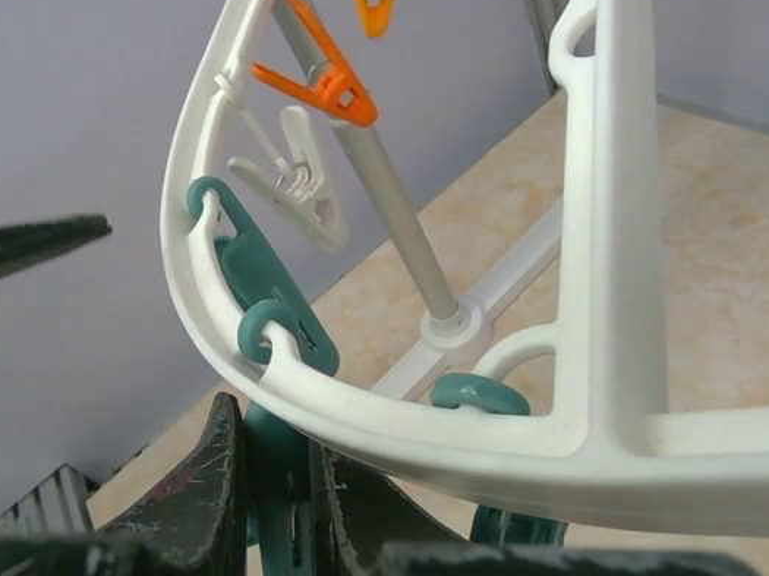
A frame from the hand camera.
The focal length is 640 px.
| lateral correction for the teal clip at (532, 531) (centimetres) | 4 to the right |
